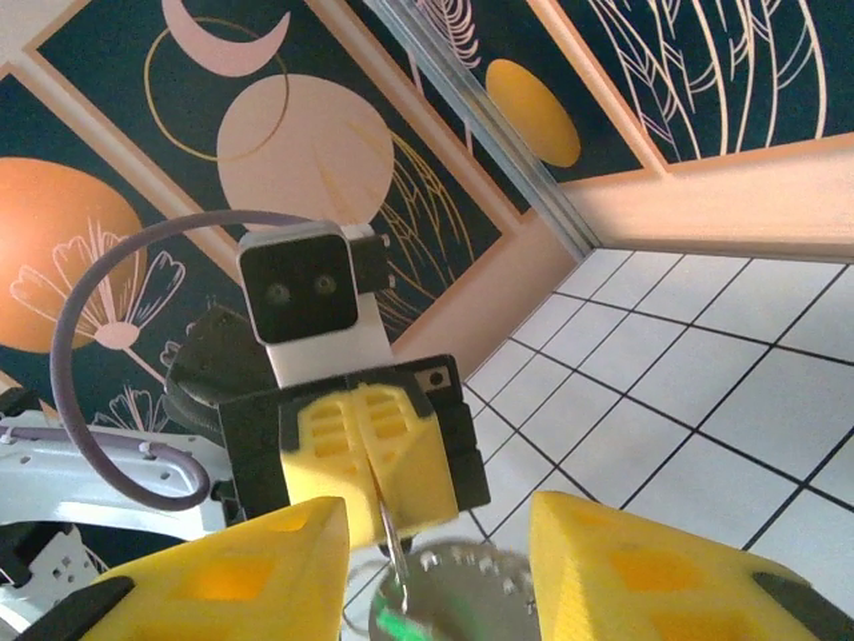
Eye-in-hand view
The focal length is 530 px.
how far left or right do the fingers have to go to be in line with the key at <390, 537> Roughly 12 mm left.
